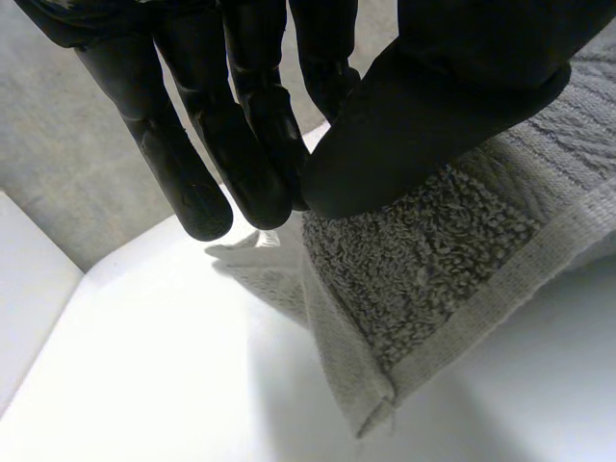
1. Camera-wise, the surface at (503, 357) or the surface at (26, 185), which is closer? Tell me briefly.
The surface at (503, 357) is nearer.
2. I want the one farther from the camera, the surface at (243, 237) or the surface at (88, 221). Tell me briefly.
Looks like the surface at (88, 221).
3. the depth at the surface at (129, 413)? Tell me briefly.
Somewhere near 26.3 centimeters.
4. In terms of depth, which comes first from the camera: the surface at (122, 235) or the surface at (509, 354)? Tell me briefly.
The surface at (509, 354) is closest.
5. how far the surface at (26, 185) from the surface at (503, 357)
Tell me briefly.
I get 69.8 centimeters.
